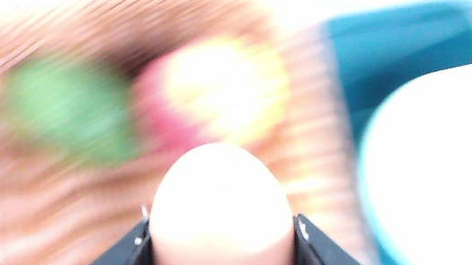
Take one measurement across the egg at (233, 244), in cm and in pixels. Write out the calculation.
True size ≈ 3.8 cm
Edges: (153, 244), (293, 244)
Size in the image = 293 − 153 = 140 px
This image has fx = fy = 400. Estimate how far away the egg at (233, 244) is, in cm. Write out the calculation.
Distance from the camera = focal length × true size ÷ size in the image = 400 × 3.8 ÷ 140 = 10.9 cm
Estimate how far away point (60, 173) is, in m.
0.252
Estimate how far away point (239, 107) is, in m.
0.203
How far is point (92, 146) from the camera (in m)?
0.223
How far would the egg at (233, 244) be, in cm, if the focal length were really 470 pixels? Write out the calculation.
Distance from the camera = focal length × true size ÷ size in the image = 470 × 3.8 ÷ 140 = 12.8 cm
